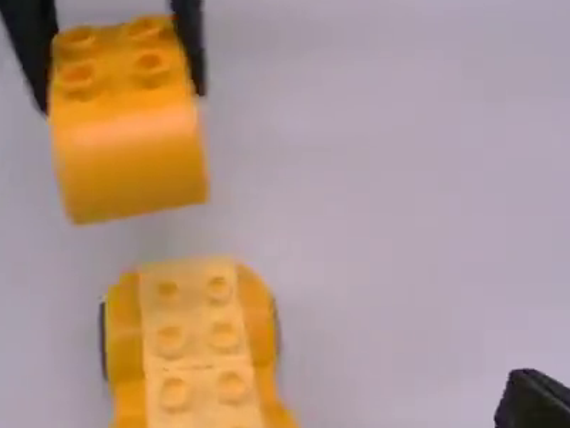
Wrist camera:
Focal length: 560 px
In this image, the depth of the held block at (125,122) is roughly twelve centimetres.
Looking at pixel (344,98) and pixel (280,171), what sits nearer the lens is pixel (280,171).
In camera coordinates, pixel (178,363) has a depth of sixteen centimetres.
